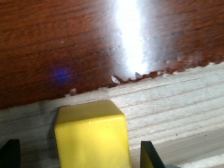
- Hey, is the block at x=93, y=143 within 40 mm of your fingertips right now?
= yes
